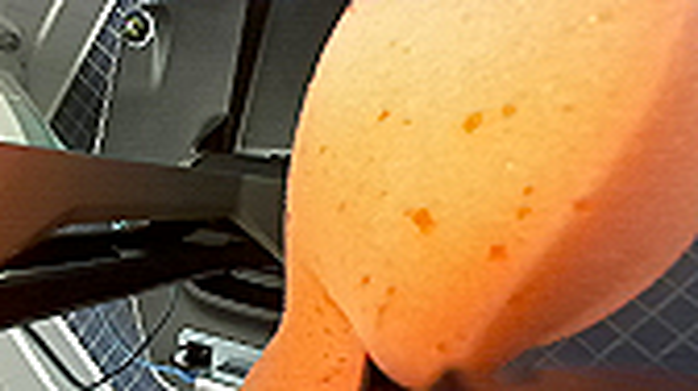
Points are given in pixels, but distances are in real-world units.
the spot at pixel x=172, y=106 distance from the spot at pixel x=101, y=68 - 63.7 cm
the spot at pixel x=662, y=318 depth from viewpoint - 54.2 cm
nearer the camera, the spot at pixel x=101, y=68 or the spot at pixel x=172, y=106 - the spot at pixel x=172, y=106
the spot at pixel x=159, y=51 camera depth - 52.7 cm
the spot at pixel x=321, y=18 range from camera - 50.0 cm
